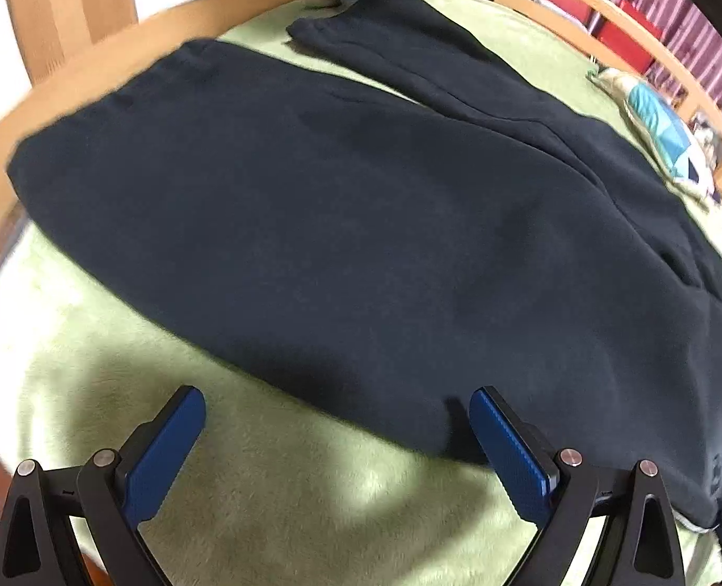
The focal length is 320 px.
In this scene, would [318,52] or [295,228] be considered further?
[318,52]

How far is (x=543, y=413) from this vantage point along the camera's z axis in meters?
0.13

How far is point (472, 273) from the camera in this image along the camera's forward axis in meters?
0.15

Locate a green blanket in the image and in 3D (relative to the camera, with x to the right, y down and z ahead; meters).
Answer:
[290, 499], at (-0.025, 0.077, 0.101)

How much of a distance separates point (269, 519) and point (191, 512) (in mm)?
31

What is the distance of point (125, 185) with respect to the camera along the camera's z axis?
135 millimetres

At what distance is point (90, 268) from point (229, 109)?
5.35 inches

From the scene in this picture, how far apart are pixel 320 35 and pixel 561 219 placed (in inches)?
10.94

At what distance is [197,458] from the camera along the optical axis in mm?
98

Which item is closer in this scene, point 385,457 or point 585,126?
point 385,457

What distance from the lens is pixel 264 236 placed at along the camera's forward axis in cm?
14.3

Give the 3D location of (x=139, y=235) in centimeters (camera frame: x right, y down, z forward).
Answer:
(-10.5, -2.8, 12.7)

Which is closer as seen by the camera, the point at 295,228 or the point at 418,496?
the point at 418,496

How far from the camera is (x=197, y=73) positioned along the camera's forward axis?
18.6 cm

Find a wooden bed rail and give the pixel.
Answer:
(97, 74)

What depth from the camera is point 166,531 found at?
81mm

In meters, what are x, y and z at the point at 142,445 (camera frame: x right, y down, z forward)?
(-0.059, 0.042, 0.066)

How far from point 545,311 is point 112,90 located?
0.36 meters

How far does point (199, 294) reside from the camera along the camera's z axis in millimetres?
124
